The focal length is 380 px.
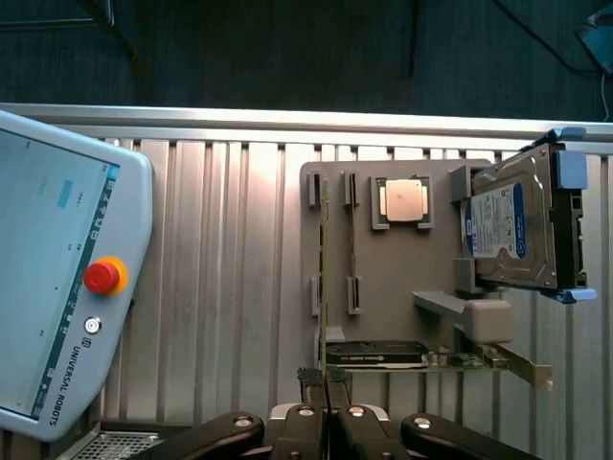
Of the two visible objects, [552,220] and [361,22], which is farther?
[361,22]

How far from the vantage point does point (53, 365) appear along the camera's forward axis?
0.367 meters

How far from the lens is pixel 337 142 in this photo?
1.360ft

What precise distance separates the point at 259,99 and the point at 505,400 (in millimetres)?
1128

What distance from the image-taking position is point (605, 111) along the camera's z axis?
129.7 cm

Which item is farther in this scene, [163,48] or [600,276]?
[163,48]

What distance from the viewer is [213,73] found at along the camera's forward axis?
1.264m

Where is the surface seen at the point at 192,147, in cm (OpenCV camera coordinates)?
(-12.4, -9.6, 41.2)

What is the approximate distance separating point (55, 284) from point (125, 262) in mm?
78

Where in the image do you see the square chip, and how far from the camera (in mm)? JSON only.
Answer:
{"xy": [400, 200], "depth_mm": 389}

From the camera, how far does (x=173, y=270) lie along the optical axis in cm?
40.5

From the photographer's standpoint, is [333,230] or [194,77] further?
[194,77]

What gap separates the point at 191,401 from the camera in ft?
1.296

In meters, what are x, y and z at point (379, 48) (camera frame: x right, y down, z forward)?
(0.254, -0.638, 1.285)

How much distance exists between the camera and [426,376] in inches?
15.85

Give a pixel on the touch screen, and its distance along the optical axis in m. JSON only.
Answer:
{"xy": [49, 268], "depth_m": 0.372}

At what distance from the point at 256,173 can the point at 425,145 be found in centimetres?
18.9

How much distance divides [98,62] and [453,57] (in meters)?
1.215

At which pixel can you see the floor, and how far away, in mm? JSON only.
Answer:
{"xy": [286, 49], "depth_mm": 1276}

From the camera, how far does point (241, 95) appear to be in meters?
1.260
